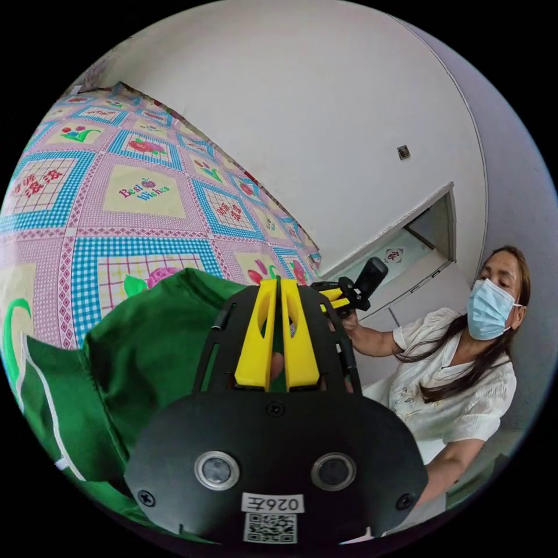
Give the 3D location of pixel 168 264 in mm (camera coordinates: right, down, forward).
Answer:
(-178, -29, 218)

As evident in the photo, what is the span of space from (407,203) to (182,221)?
4.682 feet

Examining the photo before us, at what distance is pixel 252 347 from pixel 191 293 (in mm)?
179

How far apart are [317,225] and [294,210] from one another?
0.651 ft

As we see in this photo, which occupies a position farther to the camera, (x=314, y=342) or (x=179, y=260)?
(x=179, y=260)

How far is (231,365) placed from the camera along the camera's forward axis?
0.066 metres

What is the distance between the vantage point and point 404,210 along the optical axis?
99.4 cm

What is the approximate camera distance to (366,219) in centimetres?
106.8

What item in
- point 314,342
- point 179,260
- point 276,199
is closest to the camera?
point 314,342

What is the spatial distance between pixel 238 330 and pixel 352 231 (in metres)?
1.259

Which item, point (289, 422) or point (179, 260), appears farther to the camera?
point (179, 260)

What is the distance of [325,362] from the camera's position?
0.224 feet

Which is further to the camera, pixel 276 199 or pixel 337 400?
pixel 276 199

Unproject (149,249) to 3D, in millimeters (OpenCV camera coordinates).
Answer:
(-206, -53, 198)

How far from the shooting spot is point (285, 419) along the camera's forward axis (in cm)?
4.3

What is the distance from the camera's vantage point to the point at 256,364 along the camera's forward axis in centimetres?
6.7

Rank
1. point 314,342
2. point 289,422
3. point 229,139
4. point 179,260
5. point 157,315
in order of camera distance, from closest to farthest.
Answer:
1. point 289,422
2. point 314,342
3. point 157,315
4. point 179,260
5. point 229,139

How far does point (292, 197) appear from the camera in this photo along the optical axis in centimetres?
96.6

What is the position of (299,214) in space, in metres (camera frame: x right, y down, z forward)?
(0.106, -0.468, 1.048)

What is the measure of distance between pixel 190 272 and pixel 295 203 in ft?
3.129

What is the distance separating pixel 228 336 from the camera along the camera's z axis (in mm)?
78

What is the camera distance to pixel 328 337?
7.9 centimetres

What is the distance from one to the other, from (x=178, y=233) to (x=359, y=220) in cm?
116.8
